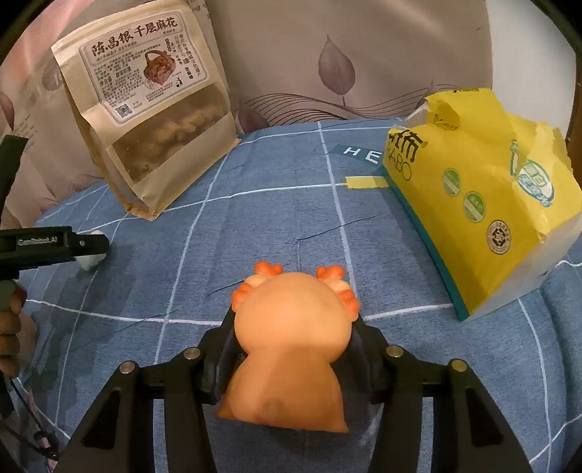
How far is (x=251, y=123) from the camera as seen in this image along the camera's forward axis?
1.047ft

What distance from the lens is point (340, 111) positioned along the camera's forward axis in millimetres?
308

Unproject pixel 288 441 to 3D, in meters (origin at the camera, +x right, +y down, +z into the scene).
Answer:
(-0.001, 0.096, 0.077)

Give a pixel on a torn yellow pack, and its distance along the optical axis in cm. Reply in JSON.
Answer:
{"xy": [479, 204], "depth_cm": 8.3}

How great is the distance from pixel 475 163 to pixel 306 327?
0.363 ft

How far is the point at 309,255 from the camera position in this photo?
0.492ft

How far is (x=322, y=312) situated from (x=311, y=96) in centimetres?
31.5

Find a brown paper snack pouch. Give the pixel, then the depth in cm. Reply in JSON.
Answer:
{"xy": [151, 118], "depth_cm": 17.7}

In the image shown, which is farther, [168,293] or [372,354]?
[168,293]

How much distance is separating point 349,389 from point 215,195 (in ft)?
0.65

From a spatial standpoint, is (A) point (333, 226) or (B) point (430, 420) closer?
(B) point (430, 420)

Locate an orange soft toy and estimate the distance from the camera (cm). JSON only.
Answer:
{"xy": [293, 343], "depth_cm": 7.6}

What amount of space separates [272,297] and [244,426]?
7.2cm

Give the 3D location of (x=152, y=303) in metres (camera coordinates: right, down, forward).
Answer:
(-0.101, 0.047, 0.141)

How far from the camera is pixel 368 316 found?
0.12 metres

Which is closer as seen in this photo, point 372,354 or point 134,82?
point 372,354

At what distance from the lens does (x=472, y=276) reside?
9.1 cm

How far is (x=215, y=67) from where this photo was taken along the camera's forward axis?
223 mm

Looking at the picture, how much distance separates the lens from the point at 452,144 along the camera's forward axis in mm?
102

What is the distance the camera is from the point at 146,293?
14.7cm

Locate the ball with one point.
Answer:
(92, 262)
